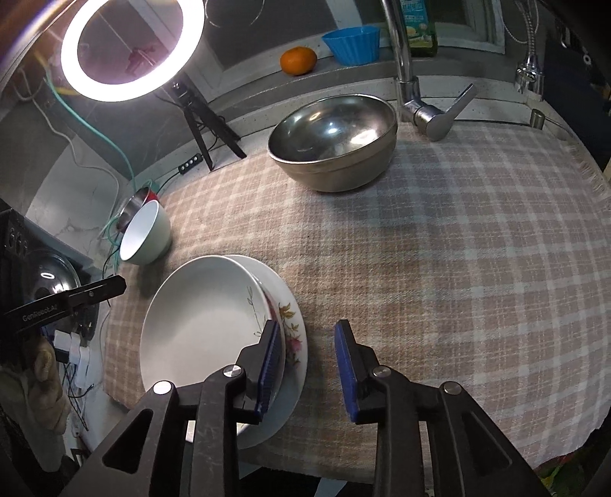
1. Depth estimate for the spot at pixel (323, 167), please. A rough figure will do.
The z-distance from the camera to the spot at pixel (323, 167) is 20 centimeters.
2. I'm checking: the spot at pixel (442, 216) further than 10 centimeters from the camera? Reply YES or NO.
YES
3. Is the spot at pixel (272, 148) more remote from the camera than the spot at pixel (436, 393)? Reply YES or NO.
YES
4. How far apart, point to point, are the spot at pixel (442, 216) and the spot at pixel (269, 257)? A rough figure will do.
The estimated distance from the spot at pixel (269, 257) to the spot at pixel (442, 216) is 19 centimeters.
5. how far away is the spot at pixel (476, 98) from the camera in this shot
A rough figure will do.
The camera is separated from the spot at pixel (476, 98) by 30 centimeters.
6. Camera distance of the spot at pixel (399, 274)? A rough figure will do.
The range from the camera to the spot at pixel (399, 274) is 20 centimeters.
7. Give me the depth of the spot at pixel (269, 257). A rough figure will do.
The range from the camera to the spot at pixel (269, 257) is 26 centimeters.
